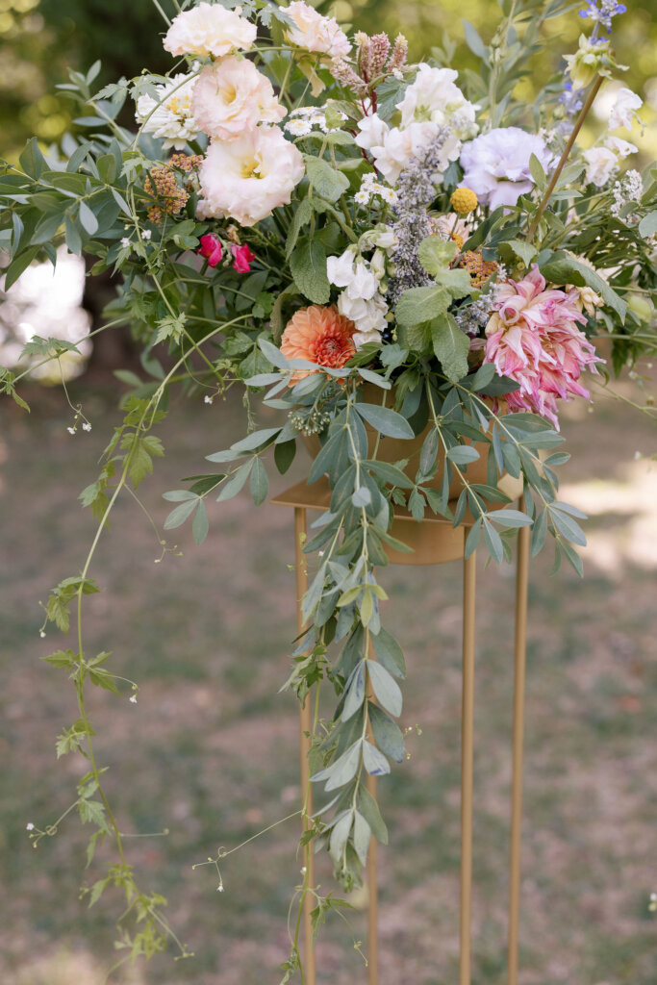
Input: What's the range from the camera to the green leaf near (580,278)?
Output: approximately 44.3 in
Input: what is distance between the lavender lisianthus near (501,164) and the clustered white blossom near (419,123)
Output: approximately 3.5 in
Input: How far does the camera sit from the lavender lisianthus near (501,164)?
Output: approximately 44.3 in
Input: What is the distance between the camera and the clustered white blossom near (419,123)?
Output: approximately 42.3 in
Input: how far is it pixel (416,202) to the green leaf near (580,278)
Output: approximately 6.1 in
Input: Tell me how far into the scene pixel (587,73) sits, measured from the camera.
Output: approximately 40.7 in
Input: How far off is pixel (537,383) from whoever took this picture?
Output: approximately 43.1 in
